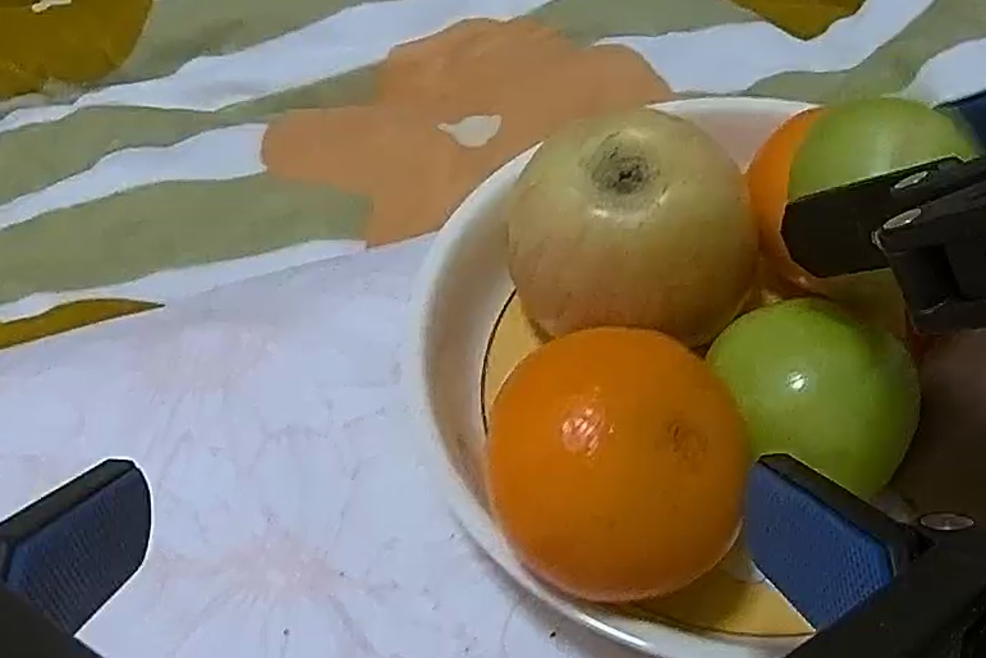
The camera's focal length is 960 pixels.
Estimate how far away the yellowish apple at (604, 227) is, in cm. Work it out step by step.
Real size ≈ 7.0 cm
Edges: (504, 227), (757, 227)
Size in pixels = 757 − 504 = 253 px
Distance from the camera = focal length × real size ÷ size in pixels = 960 × 7.0 ÷ 253 = 26.6 cm
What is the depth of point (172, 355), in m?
0.31
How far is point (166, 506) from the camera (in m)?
0.27
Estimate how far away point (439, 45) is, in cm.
73.1
